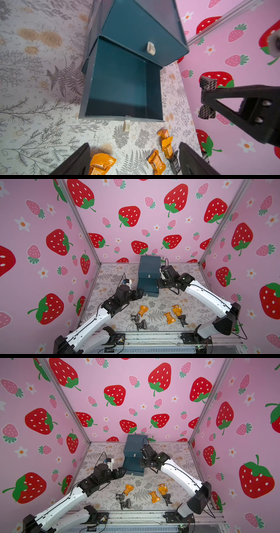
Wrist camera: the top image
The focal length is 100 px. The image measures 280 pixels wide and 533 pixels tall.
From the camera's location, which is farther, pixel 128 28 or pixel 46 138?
pixel 46 138

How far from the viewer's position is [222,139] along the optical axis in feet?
1.88

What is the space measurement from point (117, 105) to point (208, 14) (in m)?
0.75

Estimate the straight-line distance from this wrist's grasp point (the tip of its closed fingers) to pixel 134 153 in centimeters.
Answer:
25.1

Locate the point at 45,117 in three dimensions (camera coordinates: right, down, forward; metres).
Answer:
(-0.193, 0.053, 0.208)

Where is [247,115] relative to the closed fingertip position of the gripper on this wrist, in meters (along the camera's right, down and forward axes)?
(0.139, -0.023, 0.026)

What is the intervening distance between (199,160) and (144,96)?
229mm

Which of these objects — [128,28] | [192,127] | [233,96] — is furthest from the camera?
[192,127]

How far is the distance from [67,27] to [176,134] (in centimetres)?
56.6

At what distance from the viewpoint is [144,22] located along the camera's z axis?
0.15 metres

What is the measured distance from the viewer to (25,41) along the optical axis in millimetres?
225

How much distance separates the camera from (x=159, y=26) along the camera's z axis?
0.533 feet

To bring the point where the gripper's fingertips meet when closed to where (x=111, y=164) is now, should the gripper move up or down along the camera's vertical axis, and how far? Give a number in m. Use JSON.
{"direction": "down", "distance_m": 0.120}

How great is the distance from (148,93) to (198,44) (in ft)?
2.23

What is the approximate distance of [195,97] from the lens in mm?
696

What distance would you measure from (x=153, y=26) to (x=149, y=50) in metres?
0.04

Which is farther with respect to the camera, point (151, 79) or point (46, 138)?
point (151, 79)

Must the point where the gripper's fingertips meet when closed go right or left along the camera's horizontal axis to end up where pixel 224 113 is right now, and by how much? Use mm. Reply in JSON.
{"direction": "right", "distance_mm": 125}

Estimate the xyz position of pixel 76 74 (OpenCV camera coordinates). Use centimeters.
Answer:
(-16.4, -4.1, 26.9)

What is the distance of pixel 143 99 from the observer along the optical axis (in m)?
0.29

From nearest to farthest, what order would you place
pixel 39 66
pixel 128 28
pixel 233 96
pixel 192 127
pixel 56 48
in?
pixel 233 96, pixel 128 28, pixel 39 66, pixel 56 48, pixel 192 127

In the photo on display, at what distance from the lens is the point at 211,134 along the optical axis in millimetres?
612

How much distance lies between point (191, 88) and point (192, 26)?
38.9cm

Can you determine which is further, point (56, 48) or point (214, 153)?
point (214, 153)

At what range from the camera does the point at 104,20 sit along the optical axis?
0.15 metres

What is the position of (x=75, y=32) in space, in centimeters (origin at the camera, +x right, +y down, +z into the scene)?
(-18.8, -17.1, 30.3)

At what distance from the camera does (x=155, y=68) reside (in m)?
0.29
